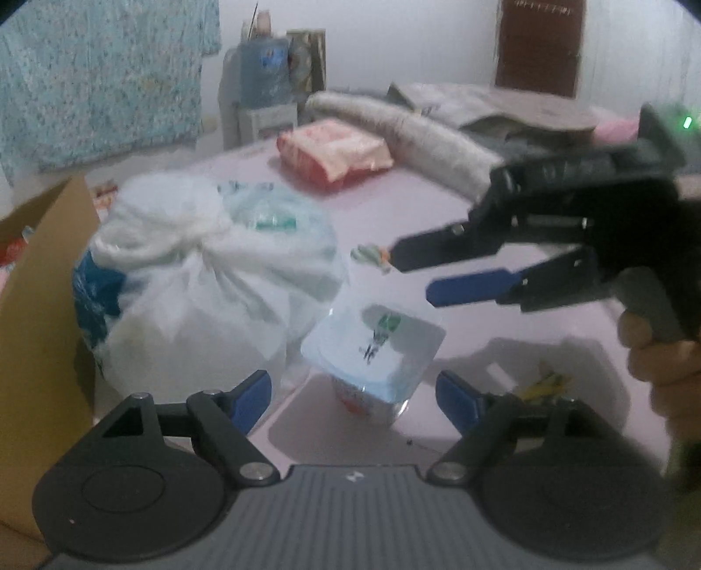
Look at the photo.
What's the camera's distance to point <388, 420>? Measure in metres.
0.192
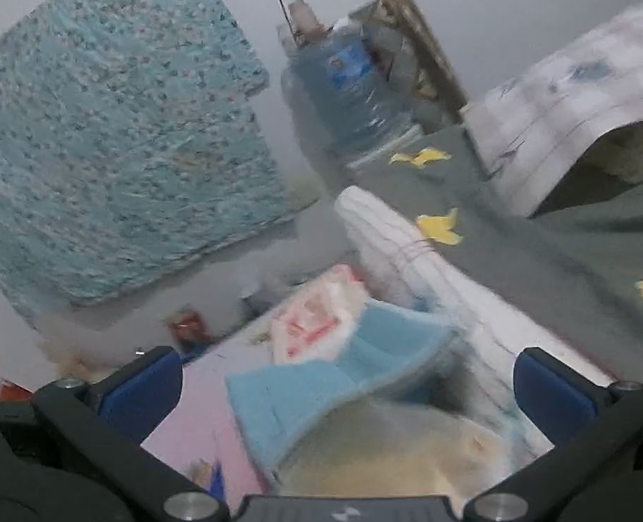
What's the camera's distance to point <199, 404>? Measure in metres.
0.629
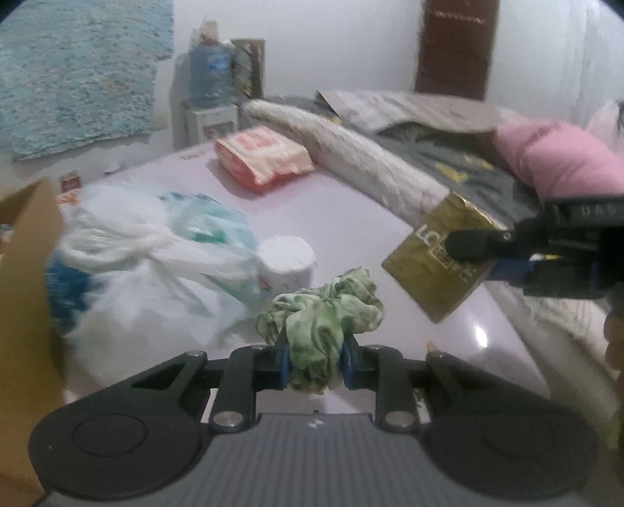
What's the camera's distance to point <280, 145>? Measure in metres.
0.453
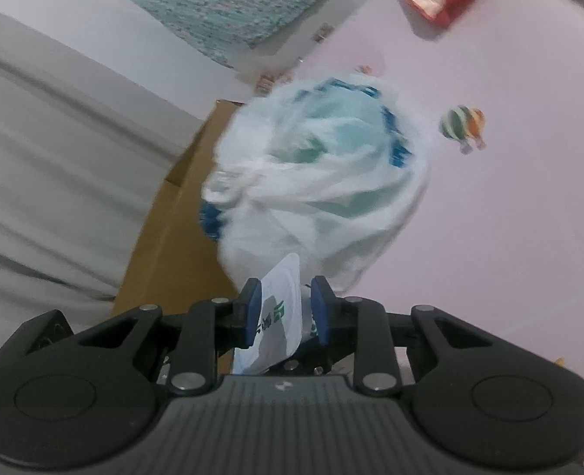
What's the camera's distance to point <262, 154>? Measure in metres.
0.268
